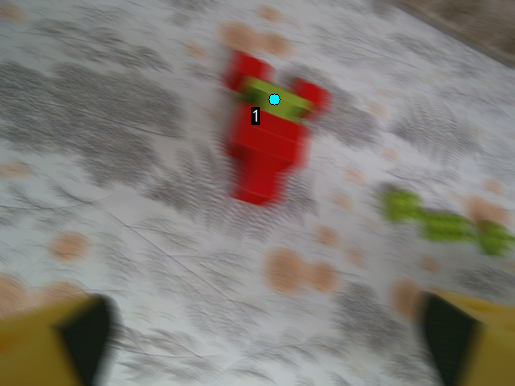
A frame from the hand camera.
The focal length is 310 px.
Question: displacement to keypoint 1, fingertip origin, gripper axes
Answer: 10 millimeters to the right; 24 millimeters up; 224 millimeters forward.

